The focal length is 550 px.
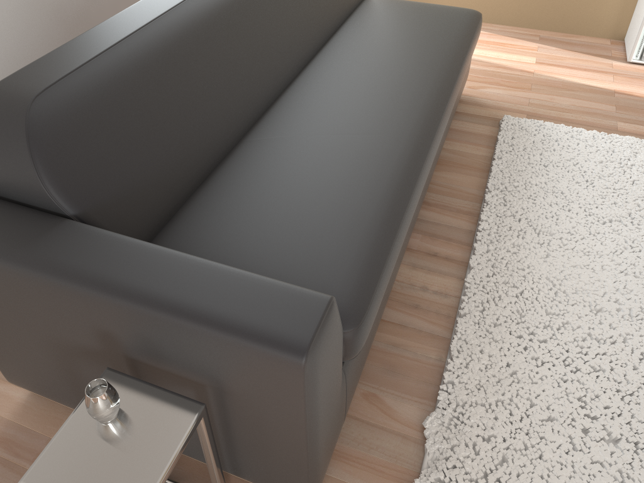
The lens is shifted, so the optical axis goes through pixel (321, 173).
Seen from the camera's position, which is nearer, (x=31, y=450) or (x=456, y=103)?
(x=31, y=450)

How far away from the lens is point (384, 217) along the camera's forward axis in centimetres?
146

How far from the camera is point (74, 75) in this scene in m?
1.33

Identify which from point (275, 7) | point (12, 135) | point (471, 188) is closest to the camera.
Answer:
point (12, 135)

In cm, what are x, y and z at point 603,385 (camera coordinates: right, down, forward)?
(79, 60, 155)

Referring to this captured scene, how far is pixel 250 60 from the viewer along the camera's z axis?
6.00ft

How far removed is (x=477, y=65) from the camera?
319 cm

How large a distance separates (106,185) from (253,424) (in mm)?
627

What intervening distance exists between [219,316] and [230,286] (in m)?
0.07

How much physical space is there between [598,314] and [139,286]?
1.43 meters

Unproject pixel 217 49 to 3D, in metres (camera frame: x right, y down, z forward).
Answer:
(-0.32, -0.38, 1.71)

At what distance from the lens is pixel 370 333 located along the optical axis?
59.1 inches

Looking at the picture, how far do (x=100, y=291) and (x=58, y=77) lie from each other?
56 cm

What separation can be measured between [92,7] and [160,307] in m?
1.93

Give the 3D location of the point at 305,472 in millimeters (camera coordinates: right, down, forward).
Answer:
(-34, 630, 1163)

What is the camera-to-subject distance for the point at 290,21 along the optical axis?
81.8 inches

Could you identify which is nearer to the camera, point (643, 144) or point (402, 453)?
point (402, 453)

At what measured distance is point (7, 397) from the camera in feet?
5.16

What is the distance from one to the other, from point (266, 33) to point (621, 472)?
165cm

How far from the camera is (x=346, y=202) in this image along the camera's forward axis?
4.93 feet

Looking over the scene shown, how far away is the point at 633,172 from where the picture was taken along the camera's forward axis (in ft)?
7.63

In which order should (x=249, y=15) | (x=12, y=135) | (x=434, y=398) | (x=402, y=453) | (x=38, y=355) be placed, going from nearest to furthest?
(x=12, y=135) < (x=38, y=355) < (x=402, y=453) < (x=434, y=398) < (x=249, y=15)

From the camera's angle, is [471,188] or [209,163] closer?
[209,163]
